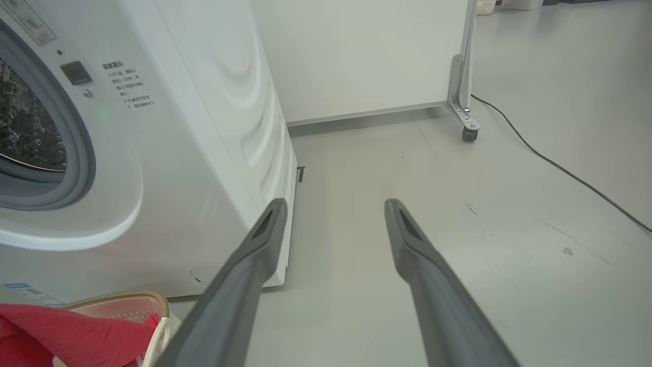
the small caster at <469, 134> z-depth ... 79 centimetres
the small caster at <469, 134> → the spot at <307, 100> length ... 54 centimetres
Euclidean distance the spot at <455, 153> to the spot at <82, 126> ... 86 centimetres
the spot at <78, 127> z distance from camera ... 28 centimetres
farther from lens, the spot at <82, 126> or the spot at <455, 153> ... the spot at <455, 153>
